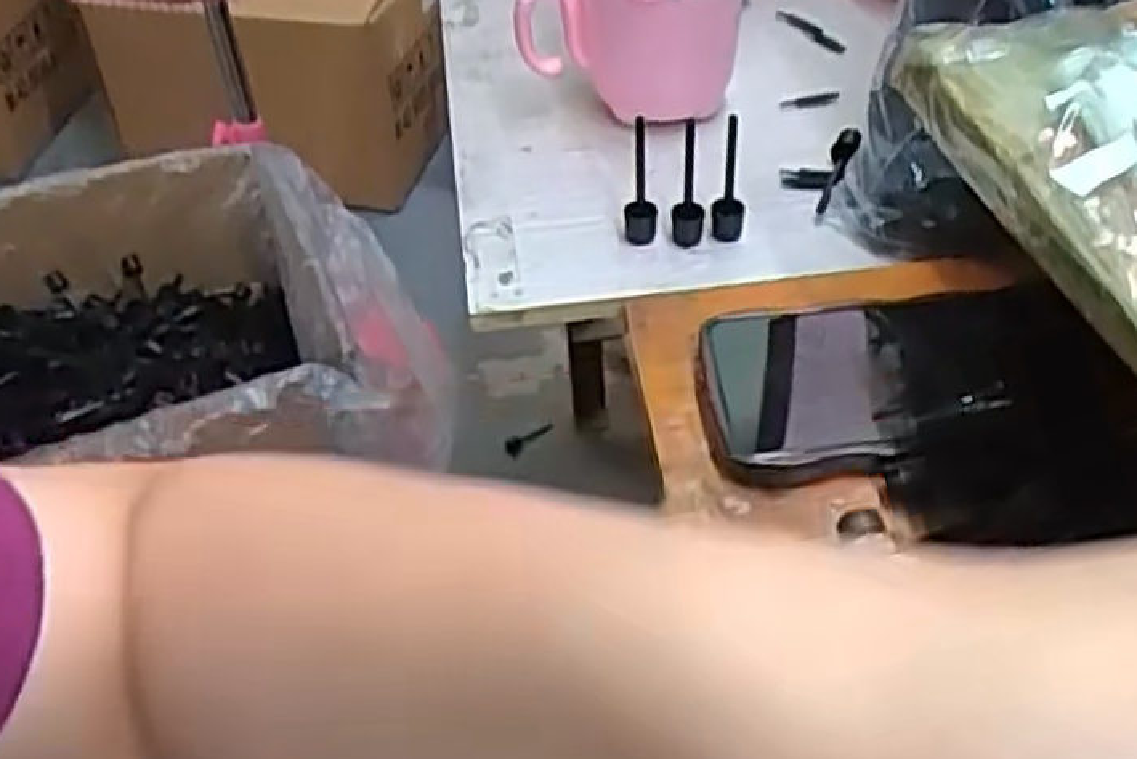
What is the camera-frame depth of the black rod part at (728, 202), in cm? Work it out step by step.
Opposite edges: (738, 116), (720, 243)
Physical size across the view ≈ 5.7 cm
Apparent size = sqrt((738 - 720)^2 + (243 - 116)^2) = 128 px
Focal length ≈ 1170 px
Distance = focal length * physical size / apparent size = 1170 * 5.7 / 128 = 52.1 cm
